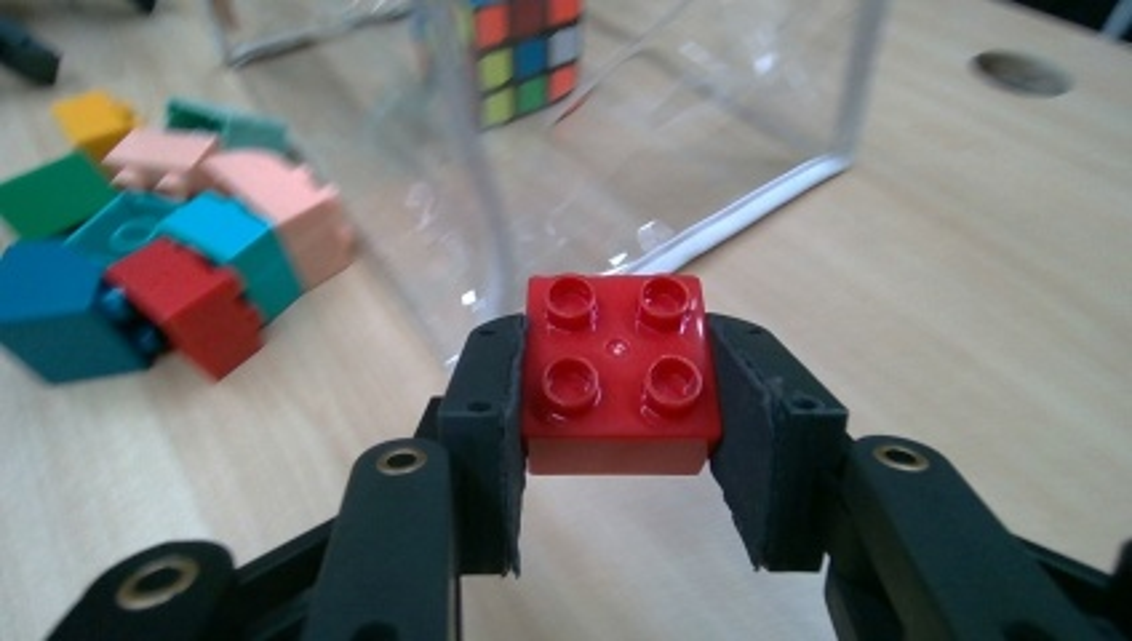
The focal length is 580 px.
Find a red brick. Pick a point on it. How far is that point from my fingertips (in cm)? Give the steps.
Where the fingertips would meet: at (611, 355), depth ≈ 11.2 cm
Red brick: at (618, 375), depth ≈ 9.5 cm
Ahead = object depth - fingertip depth = 9.5 - 11.2 = -1.7 cm
Right of the fingertips ≈ 0.0 cm
Down from the fingertips ≈ 0.2 cm
Distance = √(ahead² + right² + down²) = √((-1.7)² + 0.0² + 0.2²) = 1.7 cm
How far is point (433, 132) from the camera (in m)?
0.27
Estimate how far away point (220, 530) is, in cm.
15.4
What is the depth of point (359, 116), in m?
0.27
